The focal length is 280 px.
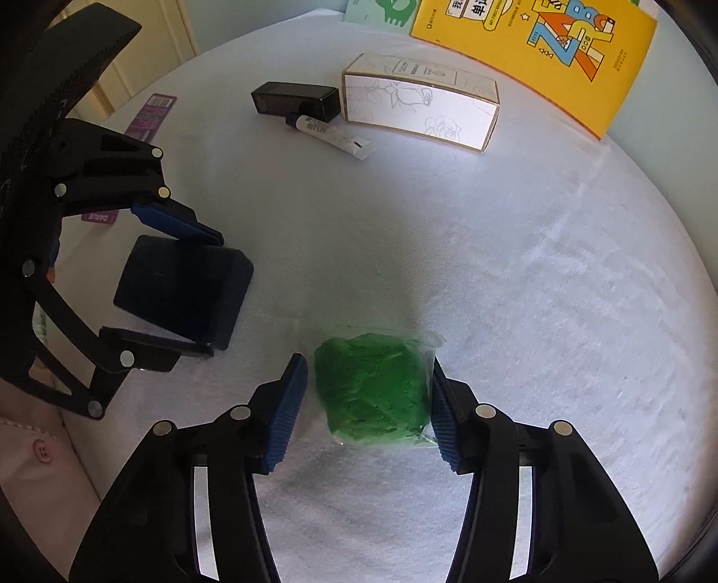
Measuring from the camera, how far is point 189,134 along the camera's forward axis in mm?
199

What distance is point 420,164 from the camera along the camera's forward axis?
171mm

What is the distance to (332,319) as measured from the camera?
133 mm

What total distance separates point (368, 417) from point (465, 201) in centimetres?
13.7

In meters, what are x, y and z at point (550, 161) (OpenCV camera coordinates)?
(0.164, -0.115, 0.180)

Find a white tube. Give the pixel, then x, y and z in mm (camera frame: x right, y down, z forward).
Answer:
(332,137), at (-22, -110, 172)

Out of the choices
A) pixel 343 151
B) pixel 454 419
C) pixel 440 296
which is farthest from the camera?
pixel 343 151

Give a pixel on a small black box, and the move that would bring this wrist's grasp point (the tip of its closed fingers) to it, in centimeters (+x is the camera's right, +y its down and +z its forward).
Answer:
(294,99), offset (-5.5, -18.9, 4.4)

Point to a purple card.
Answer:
(146, 119)

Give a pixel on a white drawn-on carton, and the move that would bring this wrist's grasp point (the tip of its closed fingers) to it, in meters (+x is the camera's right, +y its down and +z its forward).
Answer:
(422, 103), offset (0.040, -0.167, 0.025)

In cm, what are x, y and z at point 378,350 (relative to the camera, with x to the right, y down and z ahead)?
(0.6, 2.2, 10.4)

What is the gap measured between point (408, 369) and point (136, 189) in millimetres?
152

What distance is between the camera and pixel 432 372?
0.327 ft

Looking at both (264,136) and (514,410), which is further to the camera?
(264,136)

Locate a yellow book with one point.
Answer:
(534, 50)

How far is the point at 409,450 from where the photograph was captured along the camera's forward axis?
0.110 meters

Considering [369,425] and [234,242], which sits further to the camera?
[234,242]

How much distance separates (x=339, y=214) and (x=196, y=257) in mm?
84

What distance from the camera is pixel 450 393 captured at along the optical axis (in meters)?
0.086

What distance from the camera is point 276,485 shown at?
0.338ft

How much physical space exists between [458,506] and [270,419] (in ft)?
0.334

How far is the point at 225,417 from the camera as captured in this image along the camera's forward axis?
0.231 ft
